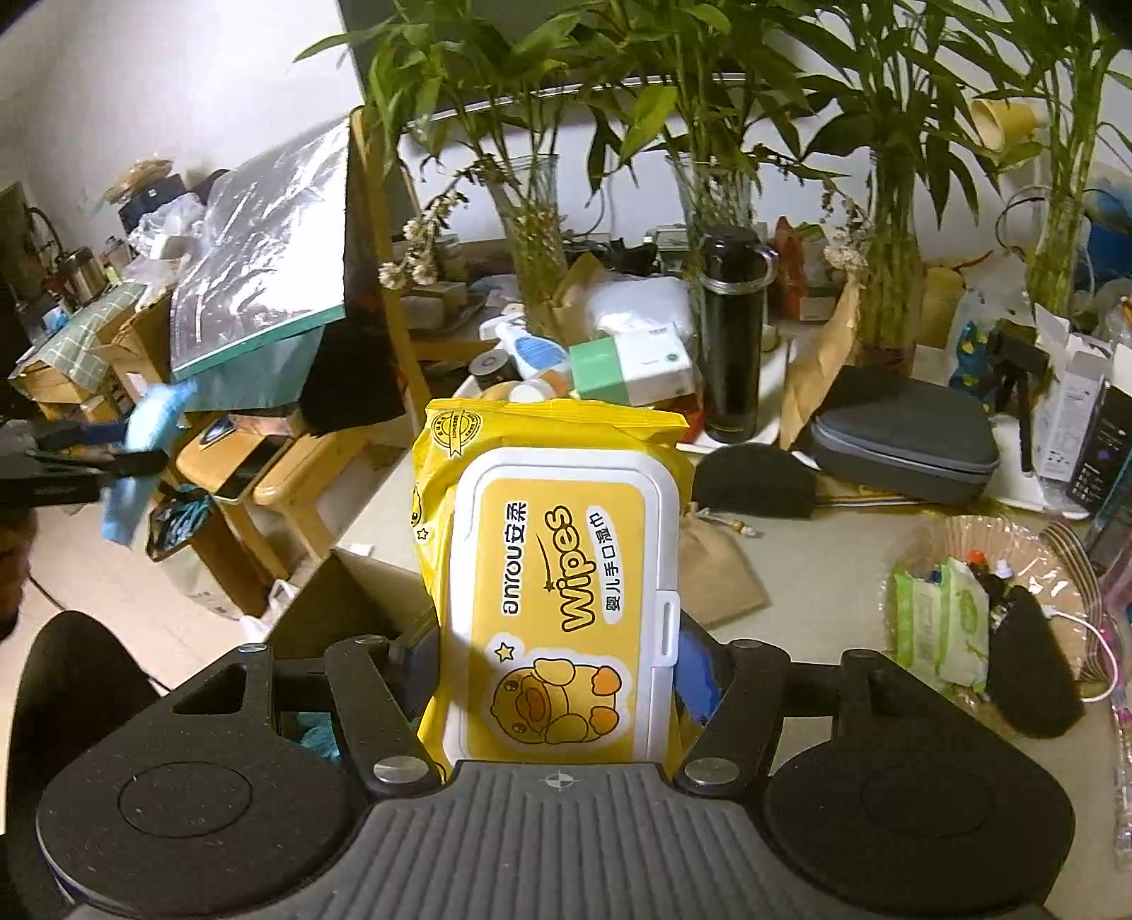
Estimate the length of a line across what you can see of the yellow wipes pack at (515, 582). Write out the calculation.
True size ≈ 6.0 cm
Endpoints: (426, 582), (676, 582)
Size in pixels = 676 - 426 = 250 px
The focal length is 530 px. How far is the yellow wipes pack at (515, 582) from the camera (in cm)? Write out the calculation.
Depth = focal length × true size / size in pixels = 530 × 6.0 / 250 = 12.7 cm
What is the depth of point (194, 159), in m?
1.300
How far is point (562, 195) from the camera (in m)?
1.157
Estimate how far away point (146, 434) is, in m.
0.284
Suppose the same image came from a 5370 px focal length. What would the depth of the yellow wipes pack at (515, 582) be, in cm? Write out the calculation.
Depth = focal length × true size / size in pixels = 5370 × 6.0 / 250 = 128.9 cm
